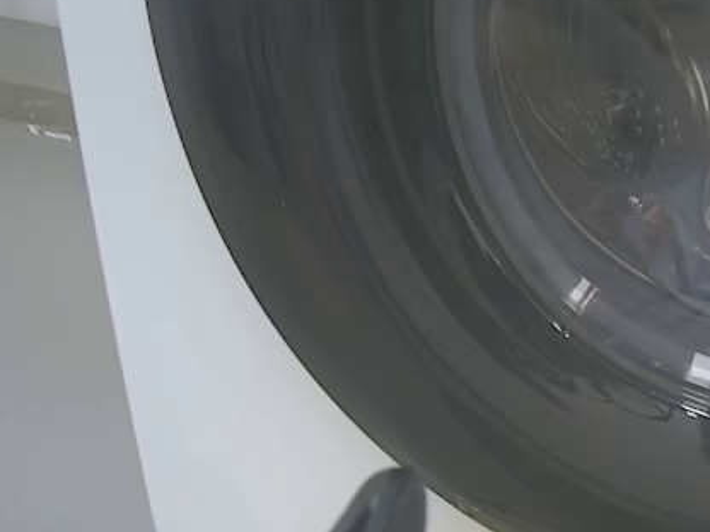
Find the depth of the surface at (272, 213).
Depth: 34.2 cm.
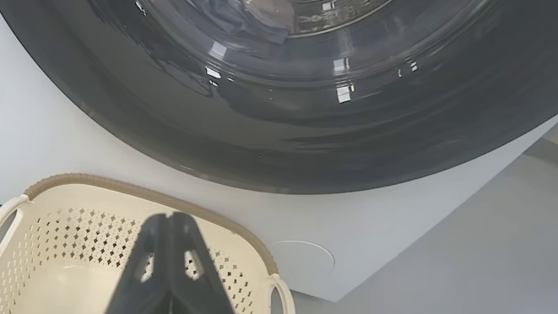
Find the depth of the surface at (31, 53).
Depth: 28.8 cm.
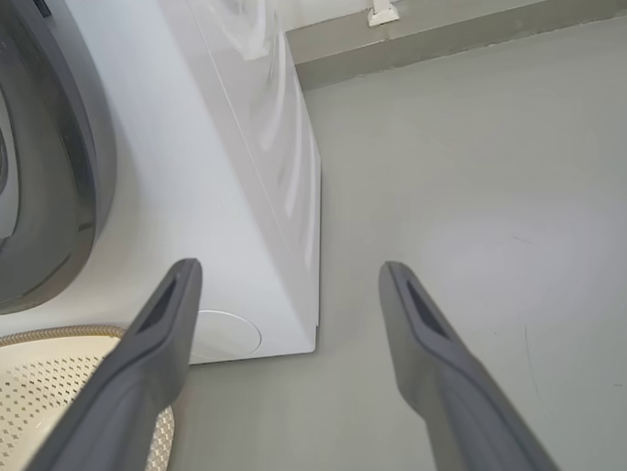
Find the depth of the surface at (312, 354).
Depth: 54.4 cm.
